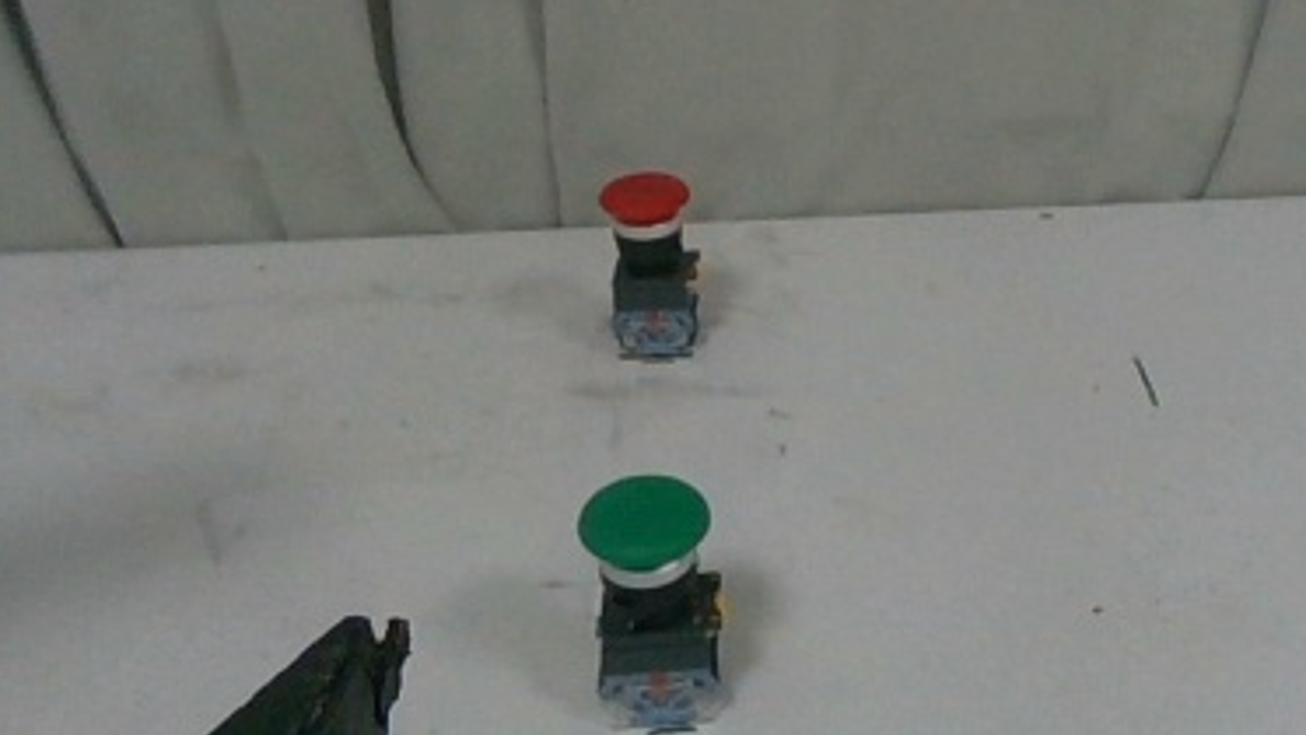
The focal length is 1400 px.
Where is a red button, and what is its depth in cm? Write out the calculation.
Location: (645, 197)
Edges: (600, 199), (688, 199)
Size in the image = 688 − 600 = 88 px
Real size ≈ 3.7 cm
Distance = focal length × real size ÷ size in the image = 1400 × 3.7 ÷ 88 = 58.9 cm
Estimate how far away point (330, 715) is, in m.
0.088
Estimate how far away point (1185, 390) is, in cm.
58.6
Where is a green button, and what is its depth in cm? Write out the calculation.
Location: (645, 523)
Edges: (579, 523), (709, 523)
Size in the image = 709 − 579 = 130 px
Real size ≈ 3.8 cm
Distance = focal length × real size ÷ size in the image = 1400 × 3.8 ÷ 130 = 40.9 cm
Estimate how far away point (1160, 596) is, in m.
0.483
